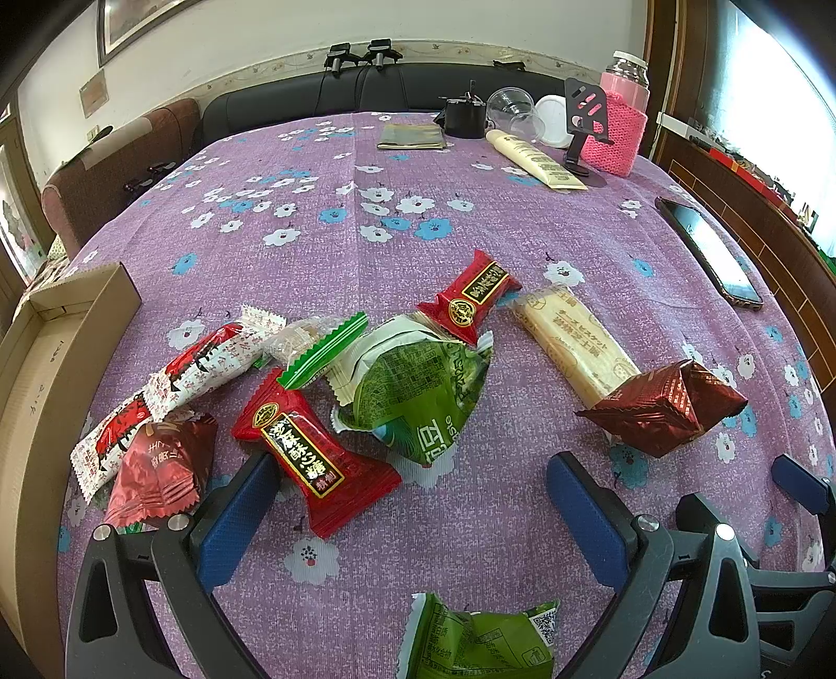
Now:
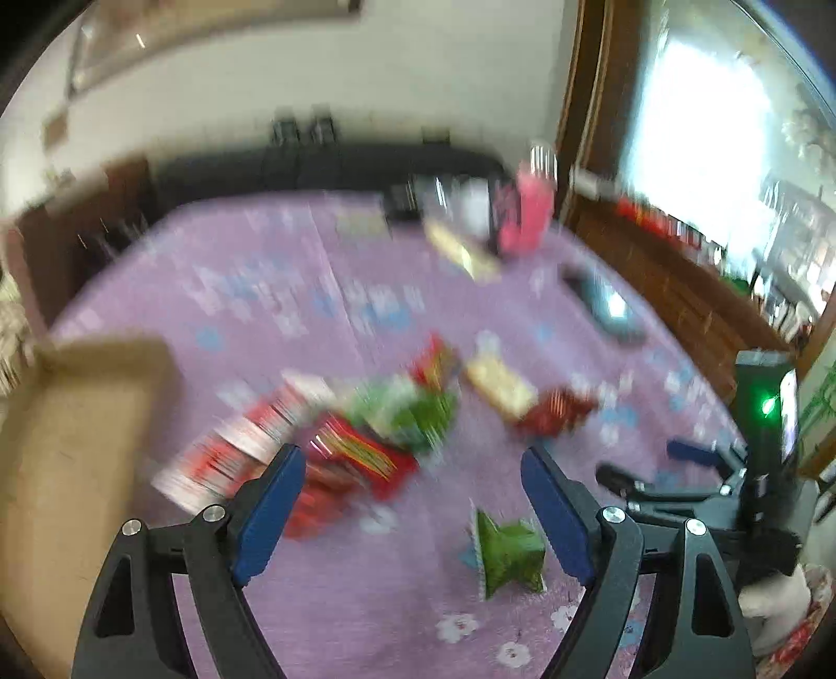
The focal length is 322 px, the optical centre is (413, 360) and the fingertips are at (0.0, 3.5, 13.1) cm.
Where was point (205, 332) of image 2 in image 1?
[184, 259]
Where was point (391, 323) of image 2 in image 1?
[420, 237]
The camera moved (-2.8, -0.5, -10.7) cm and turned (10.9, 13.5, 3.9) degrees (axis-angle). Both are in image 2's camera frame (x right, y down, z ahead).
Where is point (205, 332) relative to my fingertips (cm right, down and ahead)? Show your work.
In image 1: (184, 259)
Lens distortion: too large to triangulate
Estimated depth ≈ 27.5 cm
Right of the camera ≈ -21.0 cm
Down from the camera ≈ -2.8 cm
From the fingertips = (right, down, depth) − fingertips = (-21.0, -2.8, 27.5) − (0.0, 3.5, 13.1) = (-21.0, -6.3, 14.4) cm
Between the fingers? no
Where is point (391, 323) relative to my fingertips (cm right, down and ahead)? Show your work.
In image 1: (420, 237)
Lens distortion: small
Corrected for the turn = (420, 237) rotated by (-10.9, -13.5, -3.9) degrees = (338, 304)
Parallax in x = 338 − 391 = -53 px
Pixels from centre = 338 − 413 = -75 px
Depth = (focal length × move right − pixels from centre × move ahead) ÷ parallax = (322 × (-2.8) − (-75) × (-10.7)) ÷ (-53) = (-901.6 − 802.5) ÷ (-53) = -1704.1 ÷ (-53) = 32.2 cm
Right of the camera = (x − centre x) × depth ÷ focal length = (391 − 413) × 32.2 ÷ 322 = -2.2 cm
Down from the camera = (y − centre y) × depth ÷ focal length = (323 − 360) × 32.2 ÷ 322 = -3.7 cm
From the fingertips = (right, down, depth) − fingertips = (-2.2, -3.7, 32.2) − (0.0, 3.5, 13.1) = (-2.2, -7.2, 19.1) cm
Between the fingers? no
